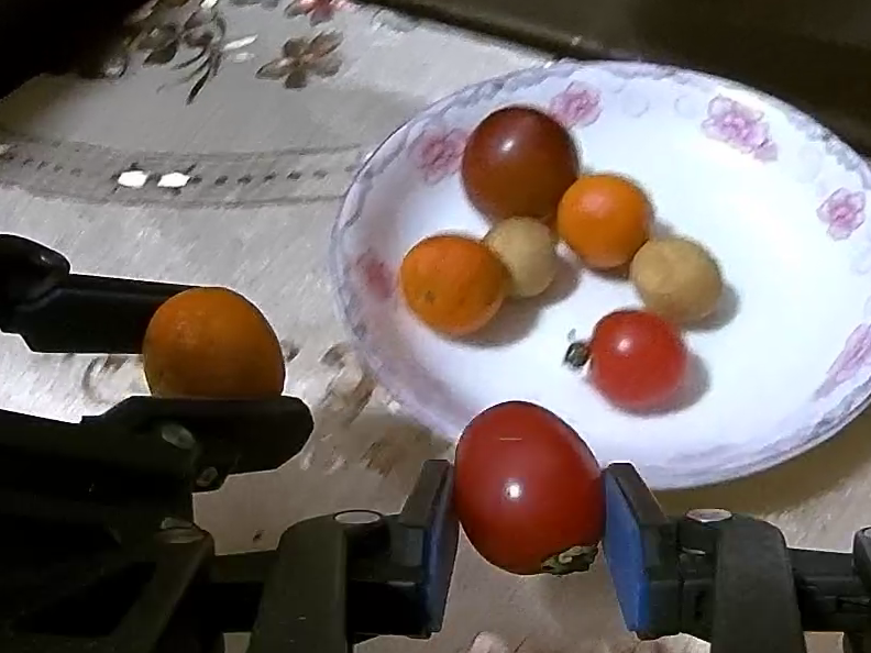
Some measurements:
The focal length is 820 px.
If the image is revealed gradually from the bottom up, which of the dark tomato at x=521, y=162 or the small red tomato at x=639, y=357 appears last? the dark tomato
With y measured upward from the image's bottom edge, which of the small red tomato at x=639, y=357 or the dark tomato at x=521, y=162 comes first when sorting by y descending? the dark tomato
